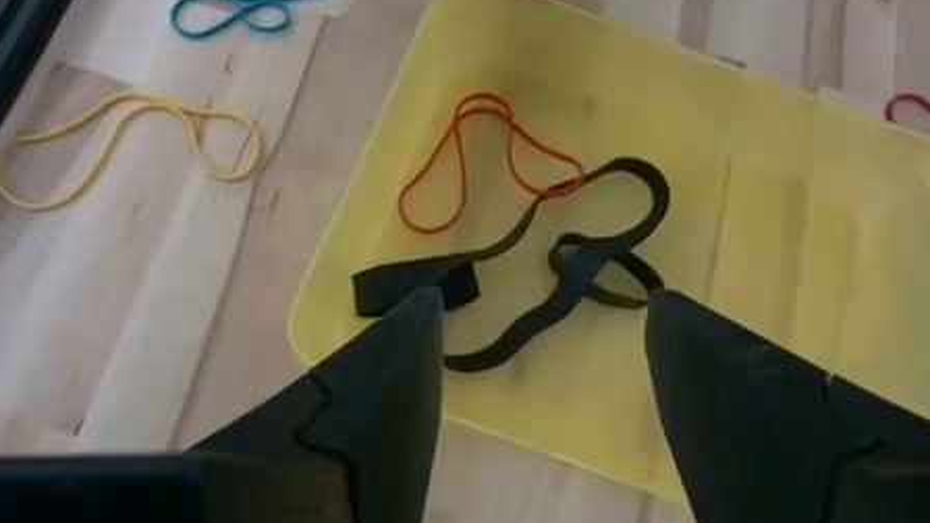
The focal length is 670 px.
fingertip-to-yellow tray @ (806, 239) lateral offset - Right by 155 mm.
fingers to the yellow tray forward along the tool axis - 225 mm.
